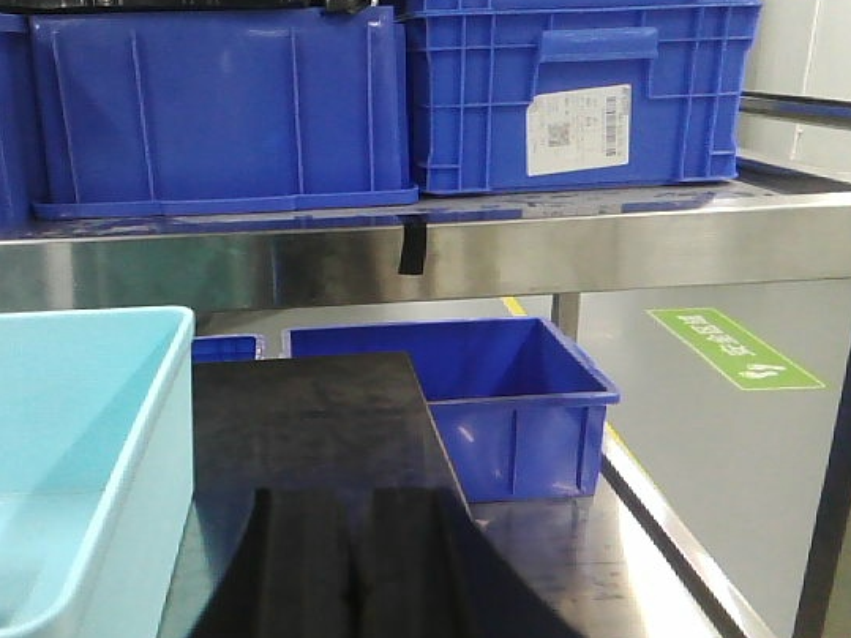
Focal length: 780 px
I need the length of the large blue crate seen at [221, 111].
Somewhere around 32.4 cm.
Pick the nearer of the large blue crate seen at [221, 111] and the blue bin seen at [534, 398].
Pretty sure it's the large blue crate.
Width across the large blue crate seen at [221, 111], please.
About 17.4 cm across.
